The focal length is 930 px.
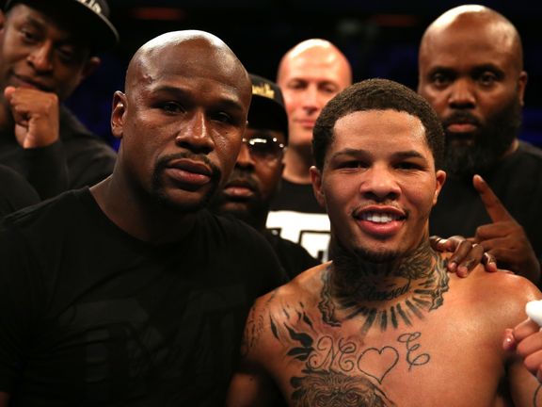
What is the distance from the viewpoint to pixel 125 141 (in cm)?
176

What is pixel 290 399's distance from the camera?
1.77 meters

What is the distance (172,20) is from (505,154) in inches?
125

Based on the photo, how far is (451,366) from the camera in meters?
1.69

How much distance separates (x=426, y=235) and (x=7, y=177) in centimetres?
93

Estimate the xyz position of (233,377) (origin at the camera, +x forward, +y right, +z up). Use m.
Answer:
(1.80, -0.07, -0.34)

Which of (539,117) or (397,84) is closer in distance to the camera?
(397,84)

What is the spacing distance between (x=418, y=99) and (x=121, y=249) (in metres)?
0.66

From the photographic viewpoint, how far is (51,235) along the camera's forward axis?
1.67 m

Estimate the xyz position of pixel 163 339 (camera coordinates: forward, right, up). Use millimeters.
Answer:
(1668, -194, -245)

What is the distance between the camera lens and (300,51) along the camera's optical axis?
347cm

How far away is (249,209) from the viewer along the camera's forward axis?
2.51 meters

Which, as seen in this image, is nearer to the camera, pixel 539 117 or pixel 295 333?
pixel 295 333

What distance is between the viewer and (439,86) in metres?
2.70

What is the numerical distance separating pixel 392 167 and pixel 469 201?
892 millimetres

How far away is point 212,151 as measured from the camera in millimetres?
1717

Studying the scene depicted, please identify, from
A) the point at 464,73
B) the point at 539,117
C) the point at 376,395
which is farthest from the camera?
the point at 539,117

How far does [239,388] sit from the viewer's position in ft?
5.90

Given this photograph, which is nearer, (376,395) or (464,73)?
(376,395)

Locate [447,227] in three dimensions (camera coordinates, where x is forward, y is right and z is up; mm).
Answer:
(2537, 485, -66)

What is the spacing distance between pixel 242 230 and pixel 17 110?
973 mm

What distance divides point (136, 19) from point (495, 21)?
3.16 metres

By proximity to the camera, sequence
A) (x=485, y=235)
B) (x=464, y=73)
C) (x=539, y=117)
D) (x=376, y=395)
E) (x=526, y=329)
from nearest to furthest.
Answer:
(x=526, y=329)
(x=376, y=395)
(x=485, y=235)
(x=464, y=73)
(x=539, y=117)
